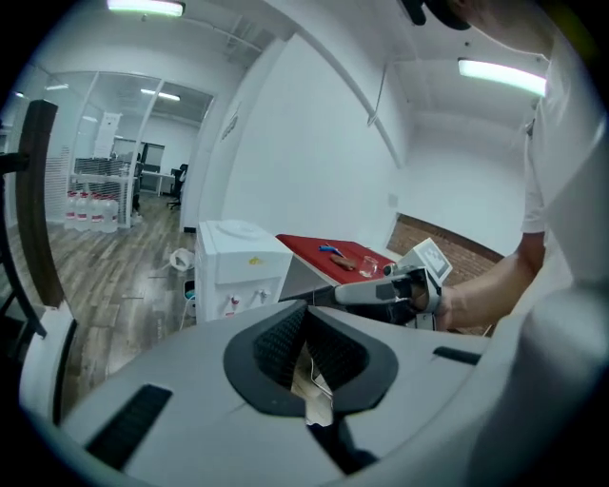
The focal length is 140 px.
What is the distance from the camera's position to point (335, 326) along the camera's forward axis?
0.07 metres

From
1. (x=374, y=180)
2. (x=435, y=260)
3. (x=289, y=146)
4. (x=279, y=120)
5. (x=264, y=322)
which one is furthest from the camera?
(x=374, y=180)

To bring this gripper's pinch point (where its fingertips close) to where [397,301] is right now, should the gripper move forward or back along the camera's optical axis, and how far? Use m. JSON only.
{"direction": "forward", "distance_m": 0.038}

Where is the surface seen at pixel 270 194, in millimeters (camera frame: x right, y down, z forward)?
(-209, -278, 838)

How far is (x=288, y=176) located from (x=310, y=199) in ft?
0.86

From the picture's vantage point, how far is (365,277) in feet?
2.36

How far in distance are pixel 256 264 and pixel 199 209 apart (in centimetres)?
208.1

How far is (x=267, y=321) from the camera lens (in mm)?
71

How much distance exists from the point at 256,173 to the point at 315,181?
17.95 inches

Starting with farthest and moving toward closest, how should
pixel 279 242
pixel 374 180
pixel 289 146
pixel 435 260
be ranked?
pixel 374 180 → pixel 289 146 → pixel 279 242 → pixel 435 260

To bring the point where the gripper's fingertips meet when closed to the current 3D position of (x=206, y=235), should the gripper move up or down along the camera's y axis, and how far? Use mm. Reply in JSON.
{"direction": "up", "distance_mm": 67}

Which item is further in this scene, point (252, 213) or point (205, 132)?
point (205, 132)

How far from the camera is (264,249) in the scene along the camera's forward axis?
16.53 inches

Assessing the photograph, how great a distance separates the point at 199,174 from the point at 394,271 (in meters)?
2.61

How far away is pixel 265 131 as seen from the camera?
653mm

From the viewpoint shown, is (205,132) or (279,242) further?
(205,132)

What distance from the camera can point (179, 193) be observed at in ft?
9.13

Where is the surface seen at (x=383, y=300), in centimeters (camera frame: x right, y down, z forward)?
(9.2, 7.0, 14.7)

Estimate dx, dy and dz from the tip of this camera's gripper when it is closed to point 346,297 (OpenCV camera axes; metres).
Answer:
(0.041, 0.013, 0.046)

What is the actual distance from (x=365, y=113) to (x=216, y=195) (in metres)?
1.51

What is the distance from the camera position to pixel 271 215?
2.958ft

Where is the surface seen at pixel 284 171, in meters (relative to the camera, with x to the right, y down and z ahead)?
(-0.124, -0.426, 0.836)

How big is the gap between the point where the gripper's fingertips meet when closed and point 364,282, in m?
0.08

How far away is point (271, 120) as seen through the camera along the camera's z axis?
0.64 metres

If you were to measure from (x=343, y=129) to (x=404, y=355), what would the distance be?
135.8 centimetres

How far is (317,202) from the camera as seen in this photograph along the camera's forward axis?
1115mm

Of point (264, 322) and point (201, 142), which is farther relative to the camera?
point (201, 142)
